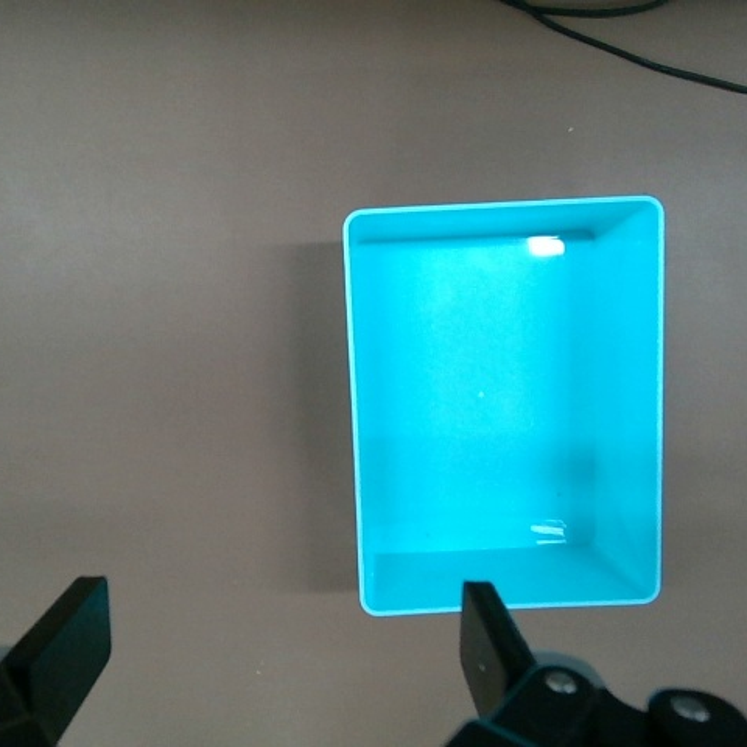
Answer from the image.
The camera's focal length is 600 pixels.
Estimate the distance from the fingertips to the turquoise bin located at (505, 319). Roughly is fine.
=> 17 inches
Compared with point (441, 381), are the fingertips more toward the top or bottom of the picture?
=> bottom
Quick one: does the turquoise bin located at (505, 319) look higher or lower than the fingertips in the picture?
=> higher
